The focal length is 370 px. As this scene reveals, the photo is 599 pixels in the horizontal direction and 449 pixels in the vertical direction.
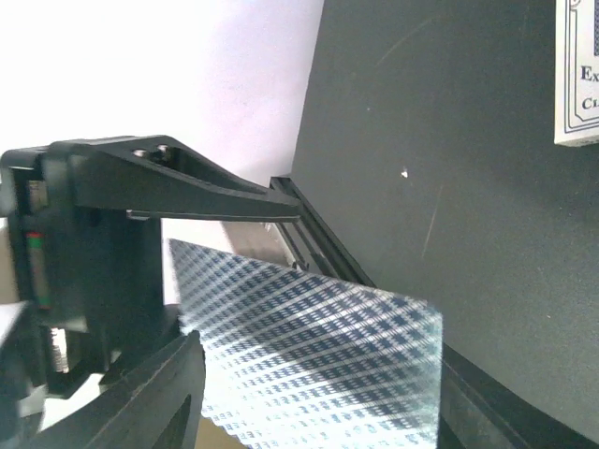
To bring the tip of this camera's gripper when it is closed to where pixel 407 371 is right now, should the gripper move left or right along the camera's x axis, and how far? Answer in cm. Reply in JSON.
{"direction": "right", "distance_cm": 2.2}

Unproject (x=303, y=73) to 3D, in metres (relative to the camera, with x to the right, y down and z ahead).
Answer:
(0.012, -0.232, 0.557)

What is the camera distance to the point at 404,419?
3.28 inches

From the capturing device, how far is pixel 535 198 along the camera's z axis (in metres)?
0.205

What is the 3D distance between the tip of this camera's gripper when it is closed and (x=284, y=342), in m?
0.009

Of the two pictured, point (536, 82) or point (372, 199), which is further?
point (372, 199)

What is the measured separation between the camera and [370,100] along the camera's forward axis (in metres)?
0.359

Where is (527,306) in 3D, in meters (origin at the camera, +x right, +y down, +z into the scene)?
(0.134, 0.047, 0.210)

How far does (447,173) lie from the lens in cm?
26.6

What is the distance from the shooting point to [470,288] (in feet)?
0.812

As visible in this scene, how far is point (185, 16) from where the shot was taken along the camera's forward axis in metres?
0.474

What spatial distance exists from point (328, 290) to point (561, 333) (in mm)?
172

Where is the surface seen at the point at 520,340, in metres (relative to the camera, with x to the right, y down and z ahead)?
(0.133, 0.068, 0.214)

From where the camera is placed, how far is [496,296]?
229mm

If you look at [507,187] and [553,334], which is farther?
[507,187]

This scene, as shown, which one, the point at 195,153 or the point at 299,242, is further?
the point at 299,242

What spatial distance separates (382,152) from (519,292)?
174 millimetres

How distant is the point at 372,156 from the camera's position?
1.166ft

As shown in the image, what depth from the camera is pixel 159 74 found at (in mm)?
502

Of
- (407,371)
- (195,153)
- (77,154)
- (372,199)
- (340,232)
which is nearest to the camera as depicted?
(407,371)

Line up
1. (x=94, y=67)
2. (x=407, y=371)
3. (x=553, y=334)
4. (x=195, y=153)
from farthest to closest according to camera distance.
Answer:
(x=94, y=67), (x=553, y=334), (x=195, y=153), (x=407, y=371)

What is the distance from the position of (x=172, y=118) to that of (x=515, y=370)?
0.513m

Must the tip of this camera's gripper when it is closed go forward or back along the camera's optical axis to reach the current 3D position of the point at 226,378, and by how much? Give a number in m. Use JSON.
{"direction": "forward", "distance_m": 0.023}

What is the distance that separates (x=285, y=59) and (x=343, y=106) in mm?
185

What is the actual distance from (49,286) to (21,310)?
0.74 inches

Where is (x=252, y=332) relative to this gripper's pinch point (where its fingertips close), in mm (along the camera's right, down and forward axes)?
(-16, -2, 13)

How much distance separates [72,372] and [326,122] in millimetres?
376
